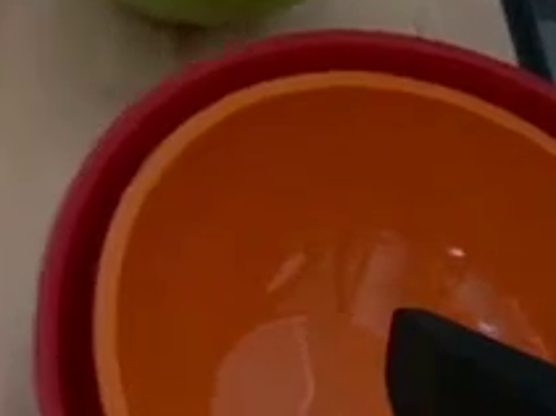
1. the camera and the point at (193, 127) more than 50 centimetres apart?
nope
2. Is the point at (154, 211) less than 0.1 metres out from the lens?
nope
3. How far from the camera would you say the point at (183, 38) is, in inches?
18.5 inches
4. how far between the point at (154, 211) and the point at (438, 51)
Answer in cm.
13.6 centimetres
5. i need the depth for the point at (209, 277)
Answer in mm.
335 millimetres
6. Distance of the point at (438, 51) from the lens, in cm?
35.4 centimetres
